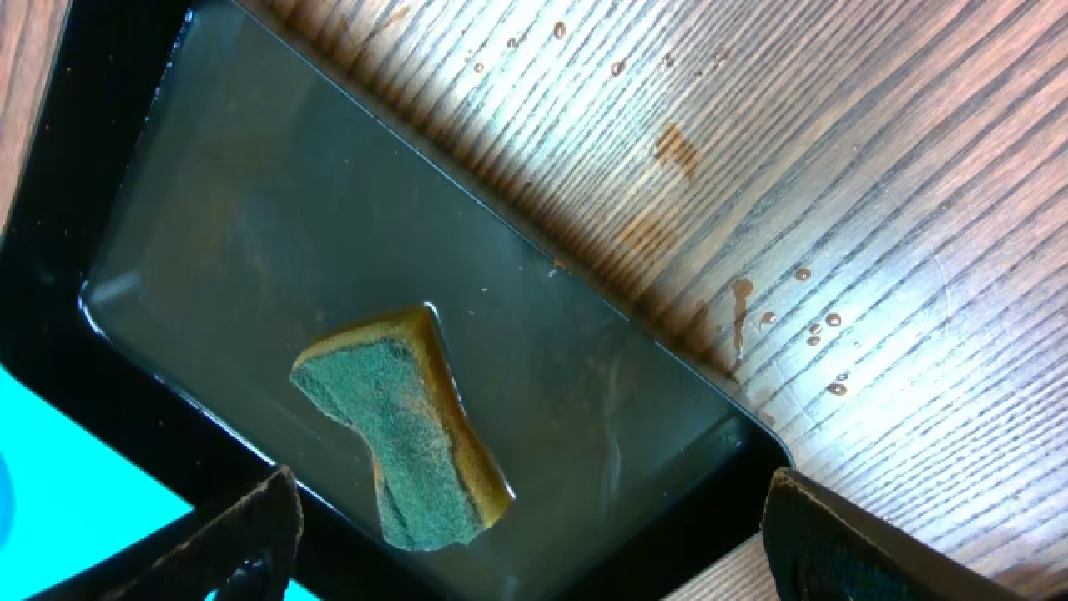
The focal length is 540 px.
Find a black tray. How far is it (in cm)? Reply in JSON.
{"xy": [236, 217], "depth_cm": 21.8}
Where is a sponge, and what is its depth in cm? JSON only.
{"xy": [372, 376], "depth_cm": 20.2}
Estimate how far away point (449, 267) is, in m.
0.207
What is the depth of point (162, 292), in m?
0.237
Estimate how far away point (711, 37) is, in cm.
16.7
